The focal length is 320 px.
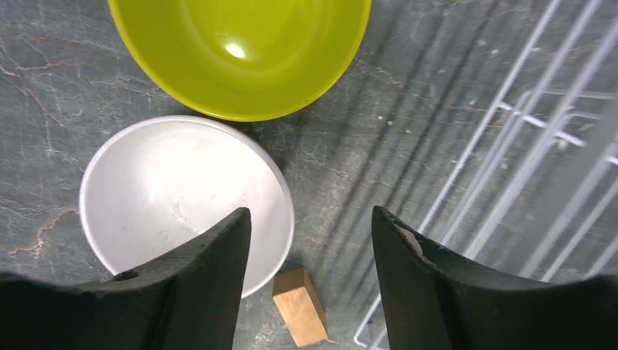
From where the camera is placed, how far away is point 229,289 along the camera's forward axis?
0.11 m

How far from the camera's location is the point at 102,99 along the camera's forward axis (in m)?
0.19

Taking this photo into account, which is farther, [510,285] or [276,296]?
[276,296]

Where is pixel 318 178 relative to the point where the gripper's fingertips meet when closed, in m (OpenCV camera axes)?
(0.005, -0.017, 0.068)

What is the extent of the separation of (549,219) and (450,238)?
77mm

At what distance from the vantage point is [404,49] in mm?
193

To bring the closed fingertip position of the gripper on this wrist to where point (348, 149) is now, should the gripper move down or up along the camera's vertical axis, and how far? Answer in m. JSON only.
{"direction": "up", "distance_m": 0.036}

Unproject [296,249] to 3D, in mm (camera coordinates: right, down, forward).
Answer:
(-13, 54, 233)

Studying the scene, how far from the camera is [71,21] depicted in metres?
0.18

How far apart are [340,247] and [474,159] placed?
114 millimetres

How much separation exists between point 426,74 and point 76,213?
253 millimetres

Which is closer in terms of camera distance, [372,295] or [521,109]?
[521,109]

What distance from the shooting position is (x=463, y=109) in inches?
8.14

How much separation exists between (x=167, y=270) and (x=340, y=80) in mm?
154

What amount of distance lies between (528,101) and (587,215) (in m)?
0.11

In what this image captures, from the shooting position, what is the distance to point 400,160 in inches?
8.49

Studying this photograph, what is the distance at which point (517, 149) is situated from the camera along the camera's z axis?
8.56 inches

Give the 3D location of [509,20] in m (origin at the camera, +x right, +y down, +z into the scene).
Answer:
(0.119, -0.095, 0.191)

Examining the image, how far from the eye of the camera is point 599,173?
0.742 feet

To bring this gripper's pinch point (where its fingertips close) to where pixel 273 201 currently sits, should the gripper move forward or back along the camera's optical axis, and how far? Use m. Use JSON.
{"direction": "forward", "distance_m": 0.045}

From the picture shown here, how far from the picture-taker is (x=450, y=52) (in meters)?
0.20

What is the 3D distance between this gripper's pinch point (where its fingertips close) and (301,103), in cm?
5.3

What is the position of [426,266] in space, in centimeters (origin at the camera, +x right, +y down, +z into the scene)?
(2.9, 2.3, 8.1)

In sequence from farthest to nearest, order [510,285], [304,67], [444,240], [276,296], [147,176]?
[444,240], [276,296], [147,176], [304,67], [510,285]

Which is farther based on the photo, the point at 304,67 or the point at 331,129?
the point at 331,129

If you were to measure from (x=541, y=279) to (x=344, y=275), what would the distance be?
162mm

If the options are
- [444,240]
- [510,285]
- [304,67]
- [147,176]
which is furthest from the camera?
[444,240]
